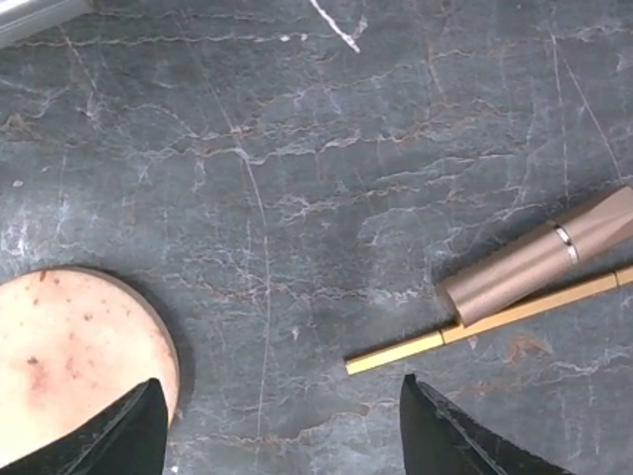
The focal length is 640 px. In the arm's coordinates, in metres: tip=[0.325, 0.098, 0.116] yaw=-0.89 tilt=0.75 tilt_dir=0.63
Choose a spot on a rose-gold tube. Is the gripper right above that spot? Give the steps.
Rose-gold tube: at (602, 222)
Where the gripper would land: (272, 327)
Offset right in the image ≈ 0.122 m
Offset up in the image ≈ 0.040 m
Image right, in the arm's axes = (cos(yaw), sin(yaw)) = (cos(-0.89), sin(-0.89)) = (0.629, -0.777)
Image up, in the arm's axes = (-sin(yaw), cos(yaw)) = (0.777, 0.629)
Move = offset right * image right + offset up * image up = 0.122 * (0.629, -0.777) + 0.040 * (0.777, 0.629) = (0.108, -0.070) m
Target = tip + move = (0.325, 0.098) + (0.108, -0.070) = (0.433, 0.028) m
Length of the move = sqrt(0.108^2 + (-0.070)^2) = 0.129 m
Lined up (within 0.02 m)? 0.129 >= 0.02, so no
